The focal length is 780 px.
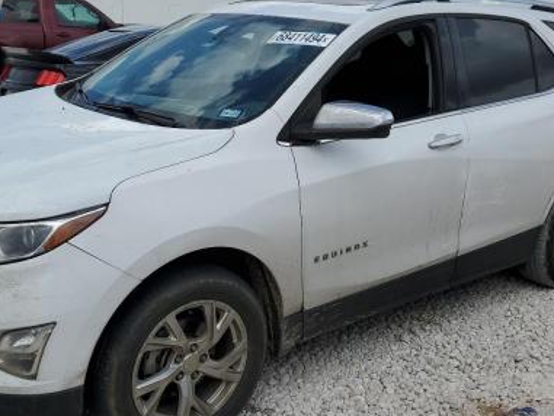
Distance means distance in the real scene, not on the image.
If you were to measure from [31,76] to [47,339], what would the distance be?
562 cm

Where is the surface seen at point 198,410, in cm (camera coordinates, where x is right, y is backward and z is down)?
(-31, -308, 81)

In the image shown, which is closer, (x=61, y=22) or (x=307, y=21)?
(x=307, y=21)

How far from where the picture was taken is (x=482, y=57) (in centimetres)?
419

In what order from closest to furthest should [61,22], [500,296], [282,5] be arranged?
[282,5] < [500,296] < [61,22]

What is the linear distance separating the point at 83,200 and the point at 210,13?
6.39 ft

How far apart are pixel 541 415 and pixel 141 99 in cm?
233

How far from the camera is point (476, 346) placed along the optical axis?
4.19 meters

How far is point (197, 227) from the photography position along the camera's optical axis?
2835 millimetres

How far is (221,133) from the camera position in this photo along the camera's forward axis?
123 inches

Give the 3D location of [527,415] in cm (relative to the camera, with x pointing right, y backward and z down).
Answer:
(113, -353, 93)

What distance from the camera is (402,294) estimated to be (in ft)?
12.5

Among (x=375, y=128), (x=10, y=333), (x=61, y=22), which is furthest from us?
(x=61, y=22)

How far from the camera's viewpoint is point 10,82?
7.76 m

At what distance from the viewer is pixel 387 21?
370 centimetres

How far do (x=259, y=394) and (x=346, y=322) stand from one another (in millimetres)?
524

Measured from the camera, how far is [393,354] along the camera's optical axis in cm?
403

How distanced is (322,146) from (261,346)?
2.88 feet

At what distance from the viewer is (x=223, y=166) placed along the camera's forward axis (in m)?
2.98

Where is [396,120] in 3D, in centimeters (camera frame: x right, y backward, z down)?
(56, -369, -41)

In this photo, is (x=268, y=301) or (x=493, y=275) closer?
(x=268, y=301)

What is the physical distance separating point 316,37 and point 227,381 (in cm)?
158

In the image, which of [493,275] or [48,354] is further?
[493,275]
